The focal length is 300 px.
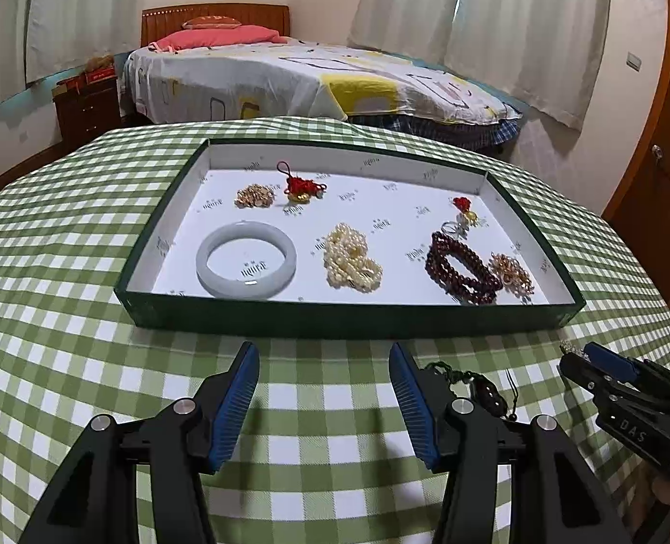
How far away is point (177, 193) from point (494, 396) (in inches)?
10.53

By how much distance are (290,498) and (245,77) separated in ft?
2.578

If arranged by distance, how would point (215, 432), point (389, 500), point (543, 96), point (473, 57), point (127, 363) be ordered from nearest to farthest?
point (215, 432)
point (389, 500)
point (127, 363)
point (543, 96)
point (473, 57)

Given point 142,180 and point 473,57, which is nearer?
point 142,180

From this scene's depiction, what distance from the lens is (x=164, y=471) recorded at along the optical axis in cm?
4.8

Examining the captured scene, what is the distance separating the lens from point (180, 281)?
0.595ft

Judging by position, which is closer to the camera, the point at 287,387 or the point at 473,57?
the point at 287,387

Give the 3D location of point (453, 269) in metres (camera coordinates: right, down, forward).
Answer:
(0.092, -0.002, 0.217)

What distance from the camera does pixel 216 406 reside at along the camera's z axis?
2.98 inches

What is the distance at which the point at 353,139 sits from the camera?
1.230 feet

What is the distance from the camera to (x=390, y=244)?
9.53 inches

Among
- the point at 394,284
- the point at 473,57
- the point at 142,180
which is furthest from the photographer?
the point at 473,57

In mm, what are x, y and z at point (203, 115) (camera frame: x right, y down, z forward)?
(-418, -507, 797)

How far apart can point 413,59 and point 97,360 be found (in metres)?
2.083

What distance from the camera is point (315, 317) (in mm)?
152

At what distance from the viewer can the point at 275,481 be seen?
0.111m

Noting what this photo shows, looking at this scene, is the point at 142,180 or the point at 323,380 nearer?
the point at 323,380

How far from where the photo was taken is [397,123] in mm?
644

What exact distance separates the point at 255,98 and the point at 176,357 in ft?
2.139

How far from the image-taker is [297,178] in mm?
258

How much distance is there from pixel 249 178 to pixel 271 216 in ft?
0.238

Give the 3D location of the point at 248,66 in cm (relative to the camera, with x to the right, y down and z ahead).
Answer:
(-20.5, -50.1, 57.7)

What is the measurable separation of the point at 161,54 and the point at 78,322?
5.872 feet
